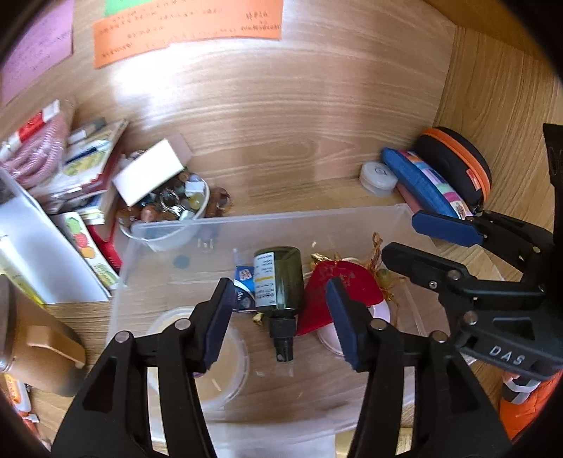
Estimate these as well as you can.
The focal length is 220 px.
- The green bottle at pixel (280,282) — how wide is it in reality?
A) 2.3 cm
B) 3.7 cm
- B)
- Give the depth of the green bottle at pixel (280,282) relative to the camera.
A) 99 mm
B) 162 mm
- B)
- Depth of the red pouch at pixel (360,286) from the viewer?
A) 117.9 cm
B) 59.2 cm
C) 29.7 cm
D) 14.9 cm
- D)
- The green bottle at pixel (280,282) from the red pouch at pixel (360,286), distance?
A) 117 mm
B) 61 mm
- B)
